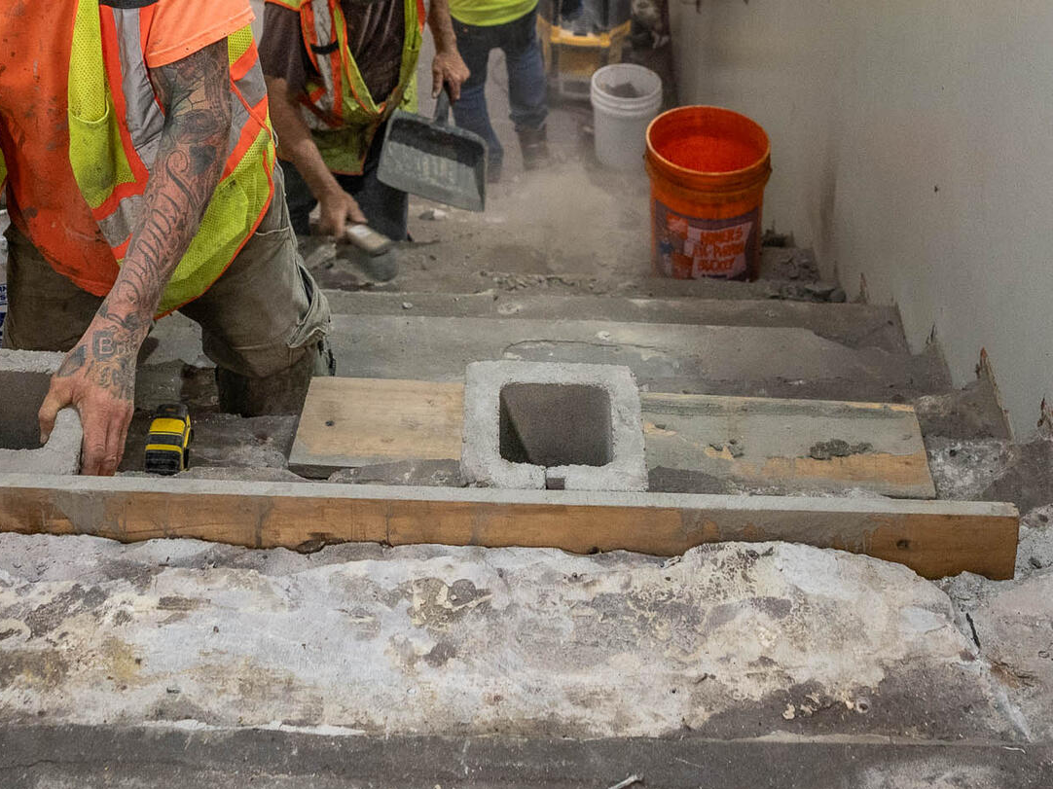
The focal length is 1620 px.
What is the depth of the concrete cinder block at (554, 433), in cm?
258.6
